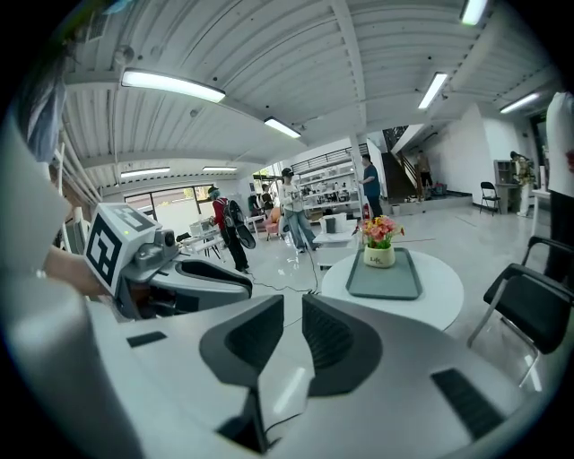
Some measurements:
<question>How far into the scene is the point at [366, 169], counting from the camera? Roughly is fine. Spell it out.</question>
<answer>Two hundred fifty-nine centimetres.</answer>
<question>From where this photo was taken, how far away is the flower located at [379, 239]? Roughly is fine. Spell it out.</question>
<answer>Forty-three centimetres.</answer>
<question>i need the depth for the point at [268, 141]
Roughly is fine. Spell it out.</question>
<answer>Three hundred thirty-seven centimetres.</answer>
